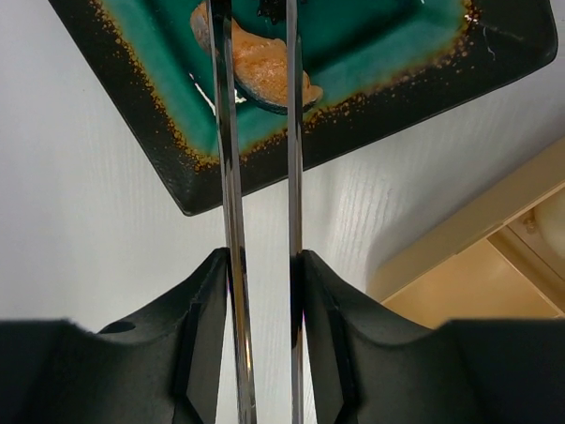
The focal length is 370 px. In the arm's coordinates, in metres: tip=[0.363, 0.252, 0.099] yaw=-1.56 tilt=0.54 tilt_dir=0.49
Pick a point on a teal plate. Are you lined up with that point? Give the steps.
Teal plate: at (399, 51)
Going straight down, the gripper lands at: (303, 189)
Offset right in the picture ~ 0.047 m
Offset up in the picture ~ 0.077 m
Picture right, in the arm's axes = (cos(yaw), sin(yaw)) = (cos(-1.56), sin(-1.56)) = (0.011, -1.000)
Picture up, in the arm's axes = (-sin(yaw), cos(yaw)) = (1.000, 0.011)
Move = offset right * picture right + offset up * picture up = 0.047 * (0.011, -1.000) + 0.077 * (1.000, 0.011) = (0.078, -0.046) m
Target = tip + move = (0.363, 0.252) + (0.078, -0.046) = (0.441, 0.206) m
Distance to move = sqrt(0.078**2 + (-0.046)**2) = 0.091 m
Lined up (within 0.02 m)? 0.091 >= 0.02, so no
